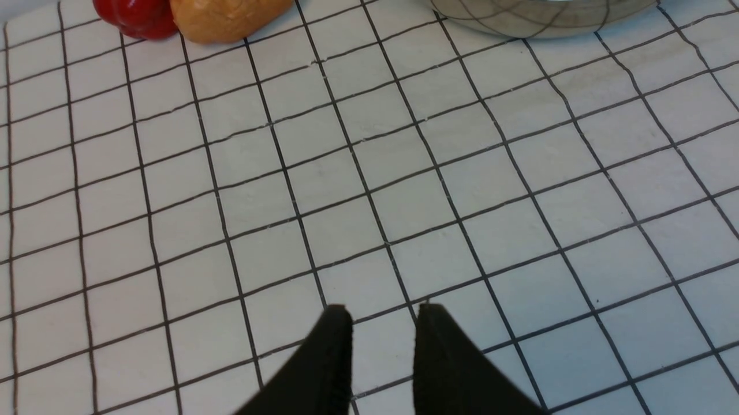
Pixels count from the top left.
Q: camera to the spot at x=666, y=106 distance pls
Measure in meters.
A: 0.337 m
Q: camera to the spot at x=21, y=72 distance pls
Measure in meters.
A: 0.407 m
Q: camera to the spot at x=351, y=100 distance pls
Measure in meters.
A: 0.364 m
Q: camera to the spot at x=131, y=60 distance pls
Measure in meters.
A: 0.400 m
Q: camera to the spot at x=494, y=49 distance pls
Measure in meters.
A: 0.369 m
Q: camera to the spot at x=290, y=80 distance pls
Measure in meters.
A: 0.376 m
